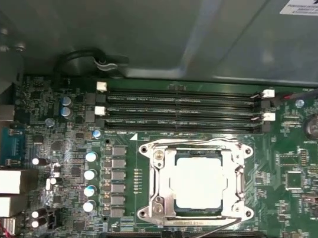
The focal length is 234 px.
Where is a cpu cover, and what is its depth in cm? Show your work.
Pixel: (163, 180)
Edge pixels: (149, 183), (244, 181)
Size in pixels = sqrt((244 - 149)**2 + (183 - 181)**2) = 95 px
Physical size ~ 8.3 cm
Distance from the camera = focal length * physical size / size in pixels = 234 * 8.3 / 95 = 20.4 cm
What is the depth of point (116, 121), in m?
0.20
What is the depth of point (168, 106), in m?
0.21
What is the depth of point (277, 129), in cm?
21.7
